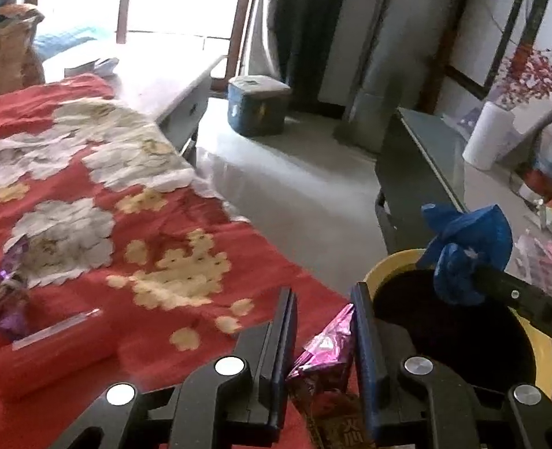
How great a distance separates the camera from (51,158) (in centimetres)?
35.9

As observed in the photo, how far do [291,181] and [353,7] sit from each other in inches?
42.75

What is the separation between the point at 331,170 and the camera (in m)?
1.643

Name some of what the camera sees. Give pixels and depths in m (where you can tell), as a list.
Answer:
- yellow-rimmed bin [389, 265]: 0.417 m
- red tube-like packet [57, 356]: 0.182 m
- pink snack wrapper [329, 353]: 0.095 m
- purple wrapper [9, 304]
- blue storage box [256, 107]: 1.680 m
- blue bag [470, 252]: 0.215 m

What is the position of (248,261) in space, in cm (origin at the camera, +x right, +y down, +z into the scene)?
(-2.3, 3.1, 29.6)

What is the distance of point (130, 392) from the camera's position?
6.7 cm

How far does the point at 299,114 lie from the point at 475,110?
1.124 m

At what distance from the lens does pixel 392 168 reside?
1.208 metres

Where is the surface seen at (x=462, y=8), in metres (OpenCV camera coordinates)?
(0.936, -1.130, 1.418)

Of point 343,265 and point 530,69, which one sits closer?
point 530,69

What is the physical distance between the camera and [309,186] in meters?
1.512

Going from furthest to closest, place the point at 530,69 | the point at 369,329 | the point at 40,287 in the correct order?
1. the point at 530,69
2. the point at 40,287
3. the point at 369,329

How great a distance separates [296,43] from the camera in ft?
5.631

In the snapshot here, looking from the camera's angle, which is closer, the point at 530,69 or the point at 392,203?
the point at 530,69

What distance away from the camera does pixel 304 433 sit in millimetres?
186

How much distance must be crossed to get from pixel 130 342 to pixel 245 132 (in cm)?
163.3

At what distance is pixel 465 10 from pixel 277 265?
1874 mm

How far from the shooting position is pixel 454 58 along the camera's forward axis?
5.054 ft
